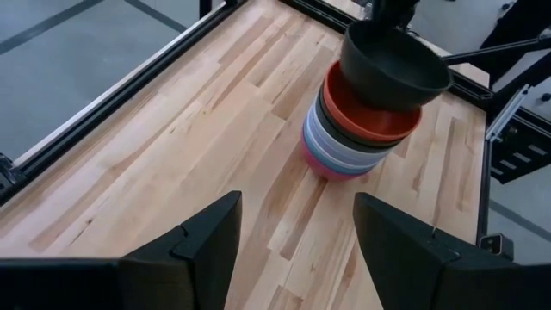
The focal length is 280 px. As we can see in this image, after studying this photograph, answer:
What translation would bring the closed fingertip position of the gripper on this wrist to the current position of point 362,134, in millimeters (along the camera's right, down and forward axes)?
(105, -50, 267)

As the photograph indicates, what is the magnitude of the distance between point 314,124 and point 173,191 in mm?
256

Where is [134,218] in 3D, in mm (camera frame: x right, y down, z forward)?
(-221, 94, 429)

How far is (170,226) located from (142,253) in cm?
40.7

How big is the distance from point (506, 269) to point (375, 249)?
46 millimetres

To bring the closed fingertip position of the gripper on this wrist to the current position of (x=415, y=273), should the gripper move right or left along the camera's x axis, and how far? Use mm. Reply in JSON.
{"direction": "right", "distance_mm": 23}

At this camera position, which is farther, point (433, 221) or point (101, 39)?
point (101, 39)

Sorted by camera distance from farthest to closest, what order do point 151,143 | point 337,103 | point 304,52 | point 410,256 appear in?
point 304,52, point 151,143, point 337,103, point 410,256

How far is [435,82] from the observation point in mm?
375

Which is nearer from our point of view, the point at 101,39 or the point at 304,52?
the point at 304,52

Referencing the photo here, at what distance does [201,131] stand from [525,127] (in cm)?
86.8

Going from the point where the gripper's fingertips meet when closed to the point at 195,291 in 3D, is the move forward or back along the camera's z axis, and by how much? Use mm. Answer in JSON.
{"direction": "back", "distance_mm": 46}

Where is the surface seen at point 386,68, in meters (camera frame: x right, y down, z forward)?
(0.159, -0.129, 0.404)

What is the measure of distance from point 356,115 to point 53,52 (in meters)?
1.96

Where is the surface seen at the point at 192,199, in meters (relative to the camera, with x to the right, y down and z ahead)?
(-0.142, 0.070, 0.465)

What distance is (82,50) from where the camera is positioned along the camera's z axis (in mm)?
1673

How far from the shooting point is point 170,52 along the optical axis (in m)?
0.60

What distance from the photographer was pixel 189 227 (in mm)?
75

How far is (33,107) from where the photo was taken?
4.671ft

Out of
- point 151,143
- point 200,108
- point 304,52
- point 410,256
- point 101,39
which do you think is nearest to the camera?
point 410,256

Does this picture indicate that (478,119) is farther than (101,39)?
No

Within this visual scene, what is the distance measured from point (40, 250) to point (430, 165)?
729mm

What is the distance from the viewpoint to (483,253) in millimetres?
61

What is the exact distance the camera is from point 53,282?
1.40 inches

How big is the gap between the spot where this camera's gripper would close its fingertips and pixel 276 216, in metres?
0.39

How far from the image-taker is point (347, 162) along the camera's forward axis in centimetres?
42.9

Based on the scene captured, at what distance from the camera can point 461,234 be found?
0.56 metres
